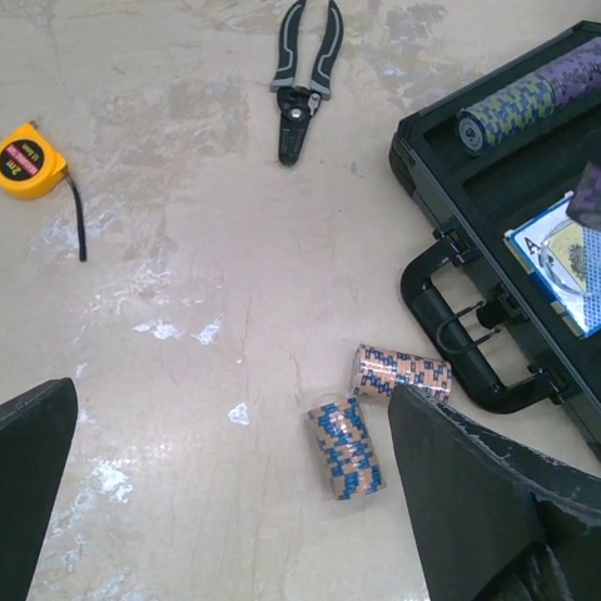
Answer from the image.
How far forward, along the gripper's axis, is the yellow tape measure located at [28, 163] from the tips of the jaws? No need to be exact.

12 inches

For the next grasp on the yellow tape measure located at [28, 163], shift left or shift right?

left

